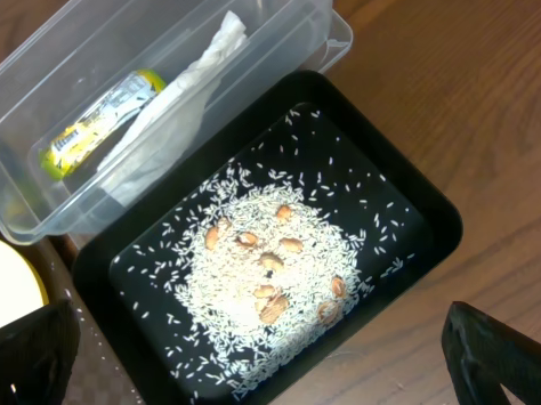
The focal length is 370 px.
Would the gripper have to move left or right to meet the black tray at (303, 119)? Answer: right
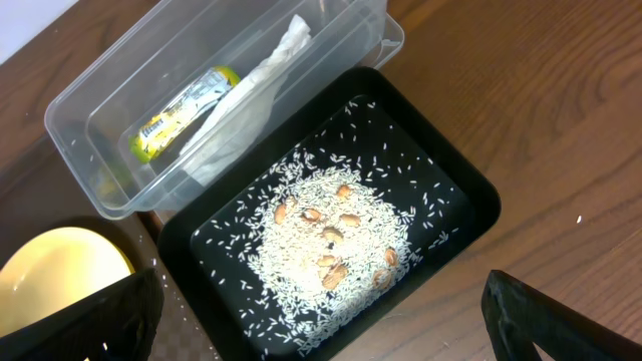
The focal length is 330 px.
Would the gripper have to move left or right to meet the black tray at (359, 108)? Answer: right
